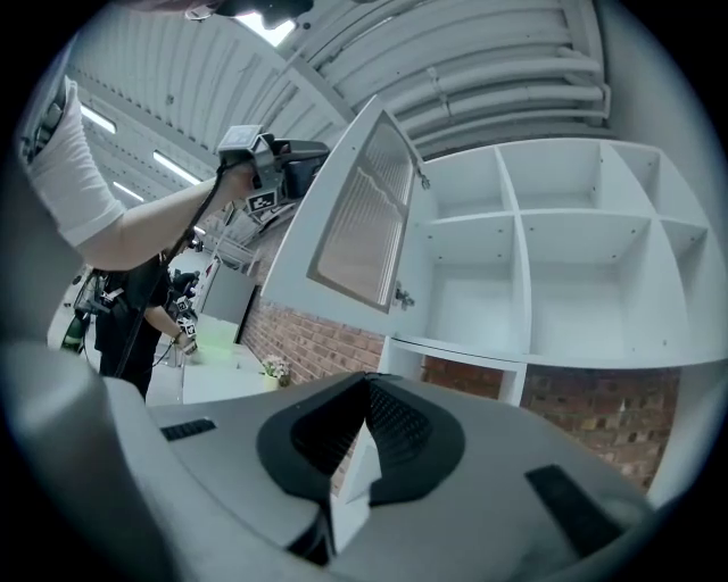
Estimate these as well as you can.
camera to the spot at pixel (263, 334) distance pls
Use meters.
~1.486 m

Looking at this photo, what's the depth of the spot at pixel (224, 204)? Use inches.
~9.2 in

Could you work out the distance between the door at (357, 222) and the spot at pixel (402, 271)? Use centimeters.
~18.0 cm

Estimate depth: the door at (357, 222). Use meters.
~0.307 m

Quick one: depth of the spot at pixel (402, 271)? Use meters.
~0.427 m

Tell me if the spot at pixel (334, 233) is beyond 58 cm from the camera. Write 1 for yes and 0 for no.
0

